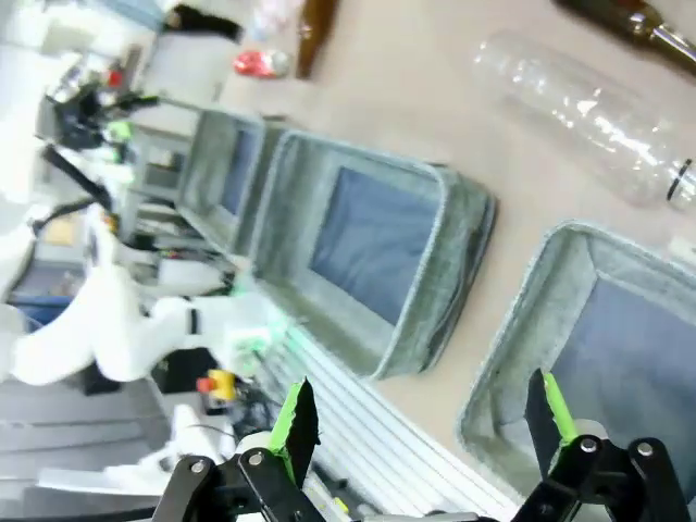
1. Please determine whether the point at (x=56, y=429) is closer to the camera than the point at (x=618, y=415). (Y/N)
N
2. Estimate how far from the lens the point at (x=148, y=322) is. Tell me briefly.
Looks like 73.7 centimetres.
3. what depth is the point at (x=49, y=103) at
Answer in a sentence.
The point at (x=49, y=103) sits about 43.2 centimetres away.
4. Camera-wise, the point at (x=137, y=395) or the point at (x=431, y=381), which is closer? Answer in a sentence.
It looks like the point at (x=431, y=381) is nearer.
